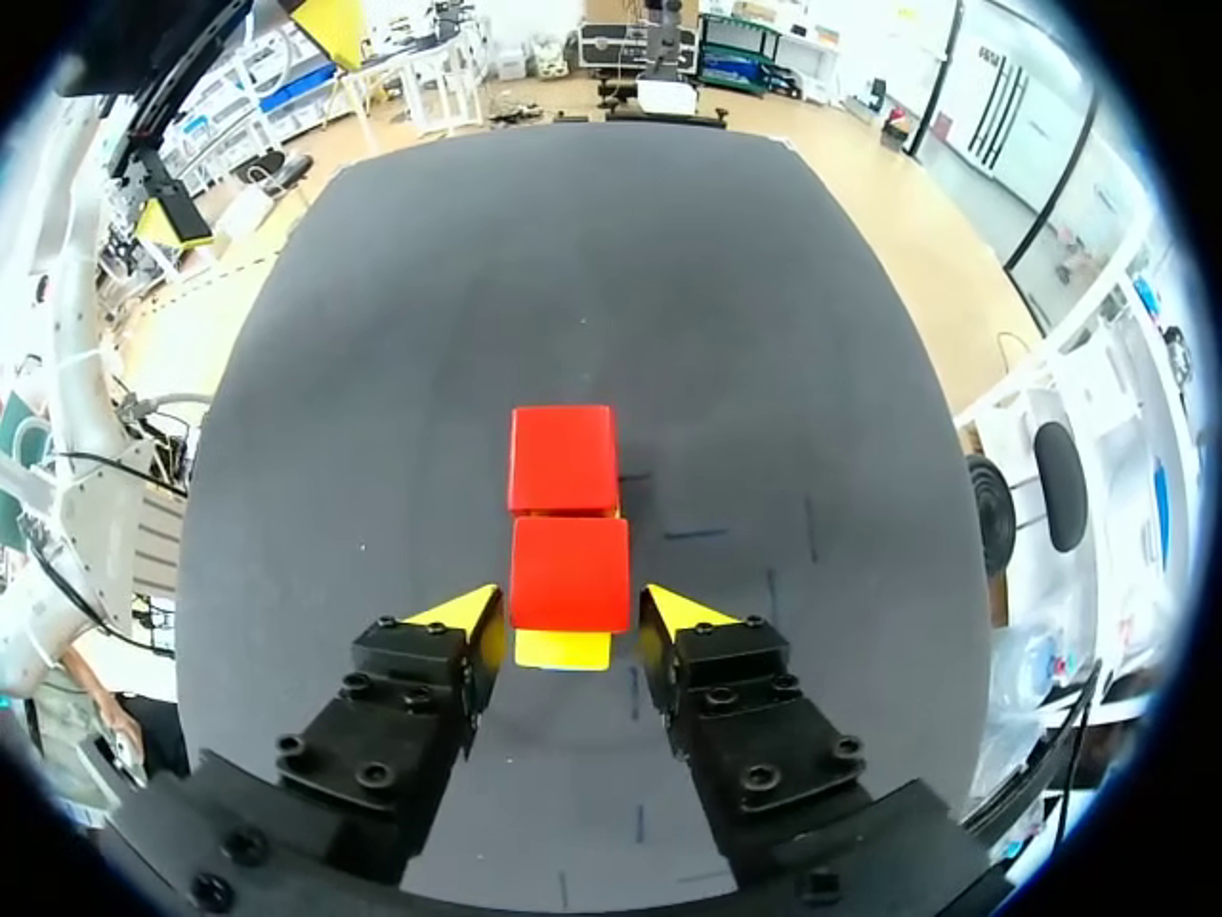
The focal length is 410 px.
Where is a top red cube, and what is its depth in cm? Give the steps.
Position in the image: (562, 447)
Endpoints: (563, 407), (563, 514)
Apparent size = 514 - 407 = 107 px
True size ≈ 3.1 cm
Distance from the camera = focal length × true size / apparent size = 410 × 3.1 / 107 = 11.9 cm
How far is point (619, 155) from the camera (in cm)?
37.1
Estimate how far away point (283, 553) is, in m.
0.213
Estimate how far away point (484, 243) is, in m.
0.314
